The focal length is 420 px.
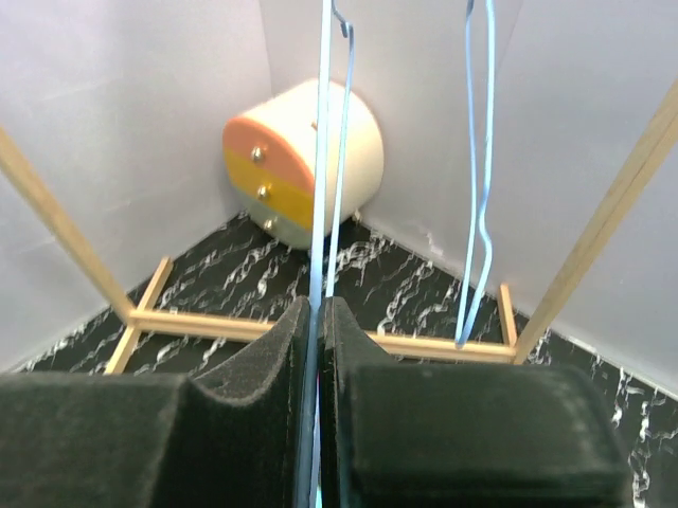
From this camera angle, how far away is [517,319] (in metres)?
0.67

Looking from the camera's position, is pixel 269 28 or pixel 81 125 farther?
pixel 269 28

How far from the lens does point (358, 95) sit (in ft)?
2.21

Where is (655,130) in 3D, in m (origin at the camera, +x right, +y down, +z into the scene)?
(0.242, -0.098, 0.316)

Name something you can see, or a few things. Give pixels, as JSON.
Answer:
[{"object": "bare wire hanger", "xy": [323, 128]}]

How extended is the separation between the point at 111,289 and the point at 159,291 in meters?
0.14

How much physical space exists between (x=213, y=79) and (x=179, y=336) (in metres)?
0.42

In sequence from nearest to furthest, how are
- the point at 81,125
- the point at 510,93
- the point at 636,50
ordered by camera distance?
the point at 636,50 → the point at 510,93 → the point at 81,125

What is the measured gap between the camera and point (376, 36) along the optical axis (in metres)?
0.59

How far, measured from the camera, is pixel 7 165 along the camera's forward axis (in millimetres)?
409

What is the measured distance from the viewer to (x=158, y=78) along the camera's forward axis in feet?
2.02

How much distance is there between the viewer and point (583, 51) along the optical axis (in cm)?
44.2

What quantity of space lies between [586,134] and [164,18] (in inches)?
22.68

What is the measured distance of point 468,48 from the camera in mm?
517

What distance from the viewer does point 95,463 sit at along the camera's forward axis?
29 millimetres

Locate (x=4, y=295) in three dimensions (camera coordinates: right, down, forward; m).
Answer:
(-0.496, 0.056, 0.609)

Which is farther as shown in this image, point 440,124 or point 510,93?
point 440,124

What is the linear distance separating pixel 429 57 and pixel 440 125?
0.10 m
